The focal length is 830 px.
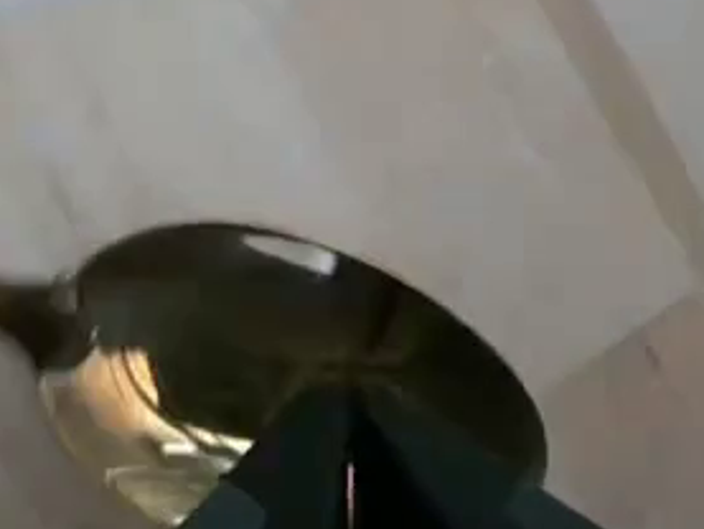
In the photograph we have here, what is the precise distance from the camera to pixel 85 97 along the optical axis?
11.4cm

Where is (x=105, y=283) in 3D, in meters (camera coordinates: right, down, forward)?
(-0.032, 0.002, 0.104)

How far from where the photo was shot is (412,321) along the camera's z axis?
4.45 inches

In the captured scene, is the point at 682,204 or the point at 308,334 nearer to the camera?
the point at 308,334

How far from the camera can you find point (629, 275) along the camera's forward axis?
5.34 inches

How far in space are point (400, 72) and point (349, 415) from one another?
6.0 cm

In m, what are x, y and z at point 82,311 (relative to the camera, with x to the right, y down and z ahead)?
(-0.035, 0.006, 0.104)

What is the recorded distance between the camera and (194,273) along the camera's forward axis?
0.106m

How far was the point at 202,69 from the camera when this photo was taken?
0.120m

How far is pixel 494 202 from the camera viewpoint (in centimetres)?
13.1

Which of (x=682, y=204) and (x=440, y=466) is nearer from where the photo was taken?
(x=440, y=466)

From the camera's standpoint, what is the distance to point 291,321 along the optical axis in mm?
107

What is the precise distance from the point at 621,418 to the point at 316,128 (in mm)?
64

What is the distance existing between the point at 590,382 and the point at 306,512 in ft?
0.243

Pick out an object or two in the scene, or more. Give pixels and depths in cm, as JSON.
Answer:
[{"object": "gold bowl", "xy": [230, 329], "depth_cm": 10.6}]

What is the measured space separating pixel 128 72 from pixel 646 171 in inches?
3.31

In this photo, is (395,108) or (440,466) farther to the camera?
(395,108)

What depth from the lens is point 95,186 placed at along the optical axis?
0.368ft
